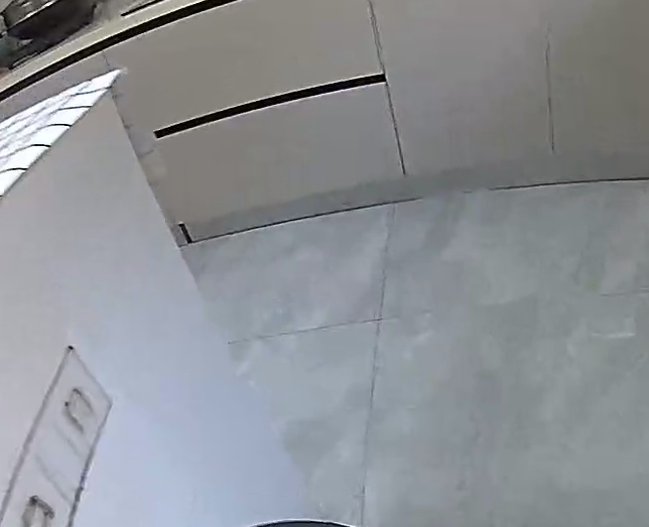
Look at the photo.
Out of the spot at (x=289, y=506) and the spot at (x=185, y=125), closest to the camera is the spot at (x=289, y=506).
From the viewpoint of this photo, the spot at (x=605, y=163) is 6 ft away.
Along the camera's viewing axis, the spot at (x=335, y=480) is 4 ft out.
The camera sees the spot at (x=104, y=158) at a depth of 2 ft.
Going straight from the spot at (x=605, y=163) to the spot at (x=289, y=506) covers 4 ft.
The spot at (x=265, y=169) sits 6 ft from the camera.
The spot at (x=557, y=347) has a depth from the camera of 4 ft.
